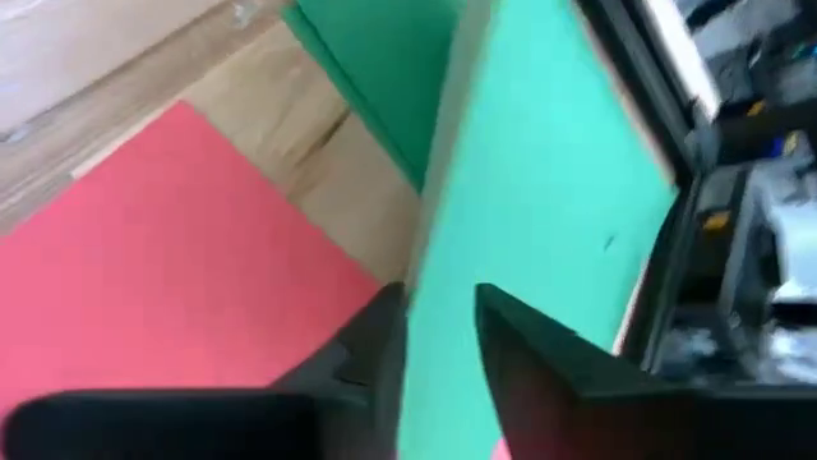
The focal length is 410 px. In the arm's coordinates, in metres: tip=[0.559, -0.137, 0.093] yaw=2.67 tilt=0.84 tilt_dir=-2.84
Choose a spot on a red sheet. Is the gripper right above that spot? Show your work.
Red sheet: pixel (176, 285)
Spot straight below the gripper: (304, 304)
Offset right in the image ≈ -0.048 m
Offset up in the image ≈ 0.007 m
Image right, in the arm's axes = (cos(yaw), sin(yaw)) = (cos(2.67), sin(2.67)) = (-0.891, 0.454)
Image up, in the arm's axes = (-sin(yaw), cos(yaw)) = (-0.454, -0.891)
Move = offset right × image right + offset up × image up = -0.048 × (-0.891, 0.454) + 0.007 × (-0.454, -0.891) = (0.040, -0.028) m
New position = tip + move = (0.559, -0.137) + (0.040, -0.028) = (0.599, -0.165) m
Length of the move = √(0.040² + (-0.028)²) = 0.049 m
Lined up (within 0.02 m)? 0.049 ≥ 0.02, so no
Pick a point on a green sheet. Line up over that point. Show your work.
Green sheet: pixel (549, 192)
Spot straight below the gripper: (304, 304)
Offset right in the image ≈ 0.171 m
Offset up in the image ≈ 0.078 m
Image right, in the arm's axes = (cos(yaw), sin(yaw)) = (cos(2.67), sin(2.67)) = (-0.891, 0.454)
Image up, in the arm's axes = (-sin(yaw), cos(yaw)) = (-0.454, -0.891)
Move = offset right × image right + offset up × image up = 0.171 × (-0.891, 0.454) + 0.078 × (-0.454, -0.891) = (-0.188, 0.008) m
New position = tip + move = (0.559, -0.137) + (-0.188, 0.008) = (0.371, -0.129) m
Length of the move = √((-0.188)² + 0.008²) = 0.188 m
Lined up before the move (within 0.02 m)? 0.188 ≥ 0.02, so no
